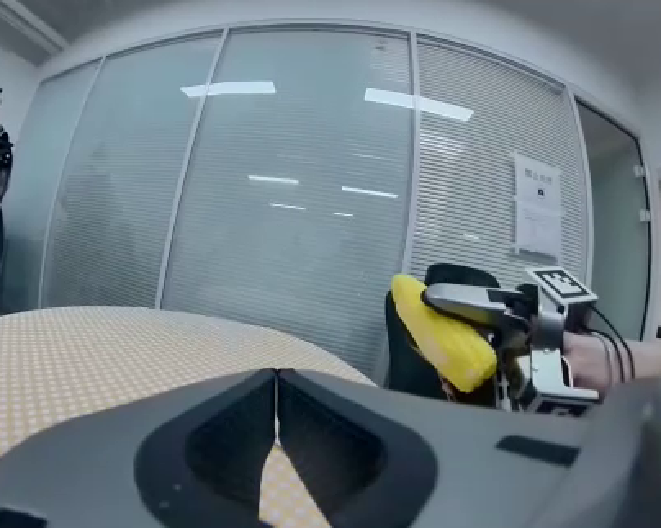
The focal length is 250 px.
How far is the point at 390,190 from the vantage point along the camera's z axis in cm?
117.8

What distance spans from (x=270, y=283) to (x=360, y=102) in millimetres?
1056

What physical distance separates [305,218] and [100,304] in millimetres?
1302

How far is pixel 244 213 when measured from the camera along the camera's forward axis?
3.699ft

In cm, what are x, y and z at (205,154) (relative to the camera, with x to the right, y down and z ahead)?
(-64.6, -59.4, 112.6)

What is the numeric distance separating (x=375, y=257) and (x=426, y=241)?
0.26 metres

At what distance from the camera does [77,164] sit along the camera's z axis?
1.07 meters

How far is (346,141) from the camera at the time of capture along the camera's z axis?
117.5 centimetres

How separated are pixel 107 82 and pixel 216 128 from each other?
1244 mm

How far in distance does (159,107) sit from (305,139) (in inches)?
38.67

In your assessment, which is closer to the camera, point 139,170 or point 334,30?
point 139,170

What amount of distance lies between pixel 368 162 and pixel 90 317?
1.33 meters

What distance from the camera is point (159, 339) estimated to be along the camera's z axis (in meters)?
0.61

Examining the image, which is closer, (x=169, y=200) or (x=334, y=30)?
(x=169, y=200)

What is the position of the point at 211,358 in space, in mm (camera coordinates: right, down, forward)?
(-311, 266, 598)

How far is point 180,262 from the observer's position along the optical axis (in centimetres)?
109.4

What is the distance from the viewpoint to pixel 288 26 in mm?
1191

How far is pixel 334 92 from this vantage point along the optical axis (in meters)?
1.19

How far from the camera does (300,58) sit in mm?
1187

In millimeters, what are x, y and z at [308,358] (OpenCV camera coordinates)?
(-63, 307, 777)
